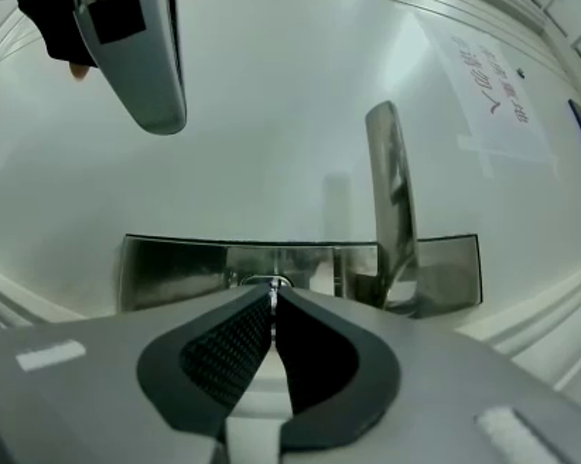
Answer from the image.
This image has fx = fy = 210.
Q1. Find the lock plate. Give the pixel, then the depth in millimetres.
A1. (167, 270), 159 mm

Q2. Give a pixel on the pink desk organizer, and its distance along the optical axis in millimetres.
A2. not in view

